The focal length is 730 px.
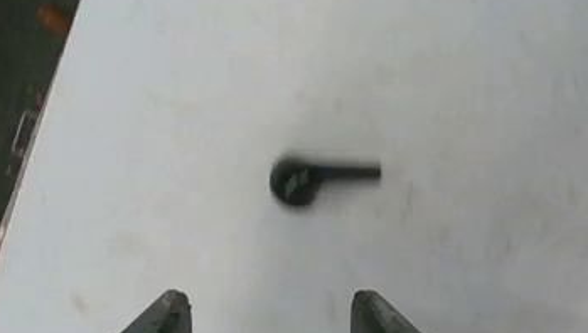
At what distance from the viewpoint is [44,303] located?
204 mm

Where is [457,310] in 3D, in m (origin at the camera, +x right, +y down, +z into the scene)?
(0.052, 0.046, 0.231)

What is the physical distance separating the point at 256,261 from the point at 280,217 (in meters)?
0.015

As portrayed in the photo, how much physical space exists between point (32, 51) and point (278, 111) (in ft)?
0.237

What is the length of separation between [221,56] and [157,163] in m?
0.035

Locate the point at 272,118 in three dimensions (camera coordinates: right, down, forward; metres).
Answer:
(-0.006, -0.013, 0.208)

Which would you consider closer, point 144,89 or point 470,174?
point 144,89

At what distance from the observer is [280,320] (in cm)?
21.9

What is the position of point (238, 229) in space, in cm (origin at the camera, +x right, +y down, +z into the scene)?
(-1.6, 1.9, 21.2)

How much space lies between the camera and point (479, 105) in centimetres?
22.0

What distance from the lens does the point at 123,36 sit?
19.6cm

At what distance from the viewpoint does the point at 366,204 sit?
218mm

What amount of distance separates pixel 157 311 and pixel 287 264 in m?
0.091

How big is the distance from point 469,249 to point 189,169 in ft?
0.298

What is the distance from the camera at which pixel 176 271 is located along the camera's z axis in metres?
0.210

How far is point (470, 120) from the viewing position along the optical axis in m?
0.220

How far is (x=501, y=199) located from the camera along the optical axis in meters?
0.227

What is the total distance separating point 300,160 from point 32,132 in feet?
0.246

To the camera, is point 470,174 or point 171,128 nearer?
point 171,128

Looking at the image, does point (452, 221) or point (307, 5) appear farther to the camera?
point (452, 221)

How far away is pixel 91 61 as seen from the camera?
0.196 metres
